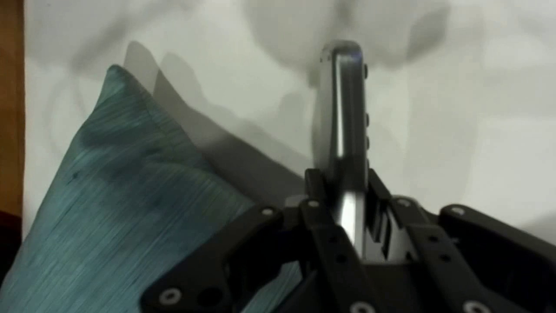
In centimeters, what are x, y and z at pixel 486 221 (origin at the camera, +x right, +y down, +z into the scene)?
(7.4, 2.3, 11.4)

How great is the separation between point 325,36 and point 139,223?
186 millimetres

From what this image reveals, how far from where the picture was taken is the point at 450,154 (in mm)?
278

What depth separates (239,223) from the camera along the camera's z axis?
0.372 feet

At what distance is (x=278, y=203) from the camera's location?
1.014 feet

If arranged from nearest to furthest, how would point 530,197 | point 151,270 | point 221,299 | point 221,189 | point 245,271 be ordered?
point 221,299 < point 245,271 < point 151,270 < point 221,189 < point 530,197

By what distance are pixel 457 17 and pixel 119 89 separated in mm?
247

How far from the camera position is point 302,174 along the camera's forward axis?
294 millimetres

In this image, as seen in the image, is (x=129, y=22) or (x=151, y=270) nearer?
(x=151, y=270)

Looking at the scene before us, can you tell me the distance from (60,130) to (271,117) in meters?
0.197

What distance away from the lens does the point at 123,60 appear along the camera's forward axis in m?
0.259

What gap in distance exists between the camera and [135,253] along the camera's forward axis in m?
0.201

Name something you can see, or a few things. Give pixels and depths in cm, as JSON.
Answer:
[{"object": "plump teal-blue cushion-like cloth", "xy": [122, 204], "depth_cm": 20.2}]

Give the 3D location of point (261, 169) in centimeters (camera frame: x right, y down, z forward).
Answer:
(-1.8, 1.1, 29.4)

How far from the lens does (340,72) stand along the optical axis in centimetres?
14.7

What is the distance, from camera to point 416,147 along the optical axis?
0.277m

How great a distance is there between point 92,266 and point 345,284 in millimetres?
185
